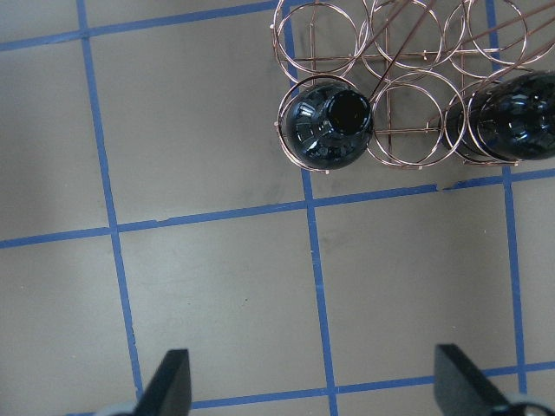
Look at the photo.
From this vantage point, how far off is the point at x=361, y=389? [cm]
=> Roughly 50.6 cm
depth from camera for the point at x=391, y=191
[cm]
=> Roughly 48.4 cm
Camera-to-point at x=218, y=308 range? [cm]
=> Roughly 50.2 cm
